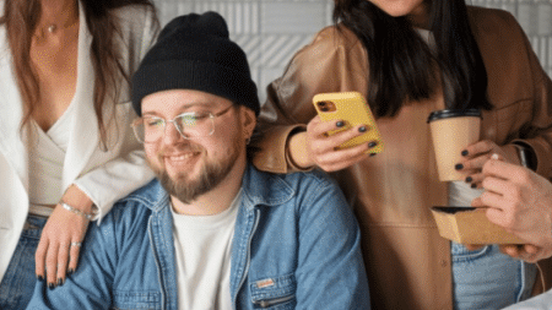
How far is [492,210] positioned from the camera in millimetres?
1696

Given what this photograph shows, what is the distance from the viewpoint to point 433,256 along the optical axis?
7.12 ft

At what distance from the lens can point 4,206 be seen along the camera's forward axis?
6.91 feet

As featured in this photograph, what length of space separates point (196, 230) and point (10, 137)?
48cm

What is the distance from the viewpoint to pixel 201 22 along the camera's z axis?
207 cm

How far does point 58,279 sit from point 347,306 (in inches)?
22.7

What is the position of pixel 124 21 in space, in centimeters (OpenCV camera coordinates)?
(-36, -32, 230)

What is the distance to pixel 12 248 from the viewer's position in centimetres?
210

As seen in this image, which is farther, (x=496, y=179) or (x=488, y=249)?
(x=488, y=249)

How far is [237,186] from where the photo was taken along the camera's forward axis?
2016 mm

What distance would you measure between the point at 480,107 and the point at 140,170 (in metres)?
0.77

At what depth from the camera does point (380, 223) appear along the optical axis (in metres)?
2.20

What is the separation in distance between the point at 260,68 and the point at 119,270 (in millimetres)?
2319

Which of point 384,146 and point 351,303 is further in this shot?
point 384,146

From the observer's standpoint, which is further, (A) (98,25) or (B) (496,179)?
(A) (98,25)

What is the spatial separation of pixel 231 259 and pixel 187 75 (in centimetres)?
37

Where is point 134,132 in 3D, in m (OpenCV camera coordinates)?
(-0.33, -0.05, 2.25)

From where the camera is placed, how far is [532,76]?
93.9 inches

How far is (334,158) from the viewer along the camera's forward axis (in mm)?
1897

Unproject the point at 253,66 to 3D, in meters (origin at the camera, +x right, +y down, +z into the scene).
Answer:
(-0.10, -0.37, 4.17)

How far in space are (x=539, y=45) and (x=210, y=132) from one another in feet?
8.65
